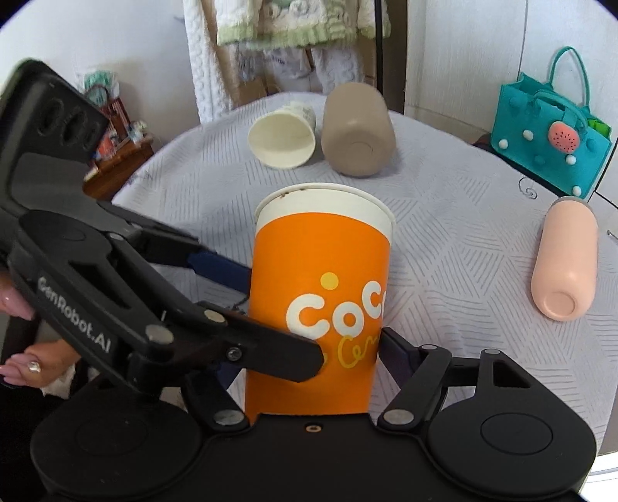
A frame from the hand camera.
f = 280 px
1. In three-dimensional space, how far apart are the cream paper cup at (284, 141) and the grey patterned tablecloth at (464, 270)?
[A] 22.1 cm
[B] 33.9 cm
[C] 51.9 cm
A
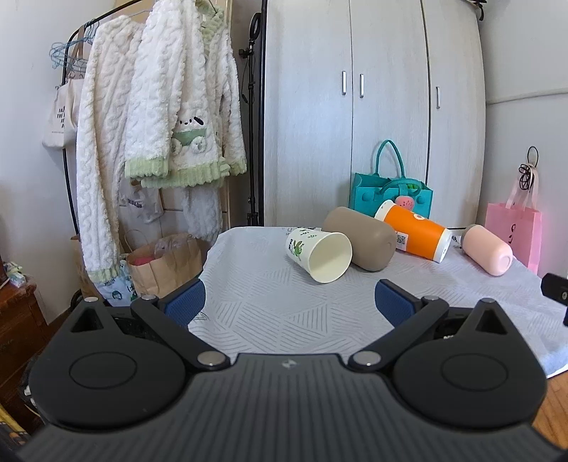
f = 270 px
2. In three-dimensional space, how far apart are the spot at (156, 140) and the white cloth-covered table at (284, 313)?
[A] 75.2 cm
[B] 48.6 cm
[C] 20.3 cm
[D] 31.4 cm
B
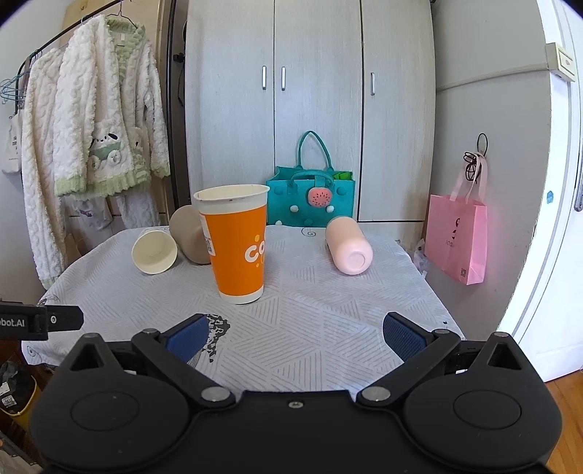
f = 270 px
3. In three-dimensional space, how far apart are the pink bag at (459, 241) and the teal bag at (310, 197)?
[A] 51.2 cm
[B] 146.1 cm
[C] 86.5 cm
A
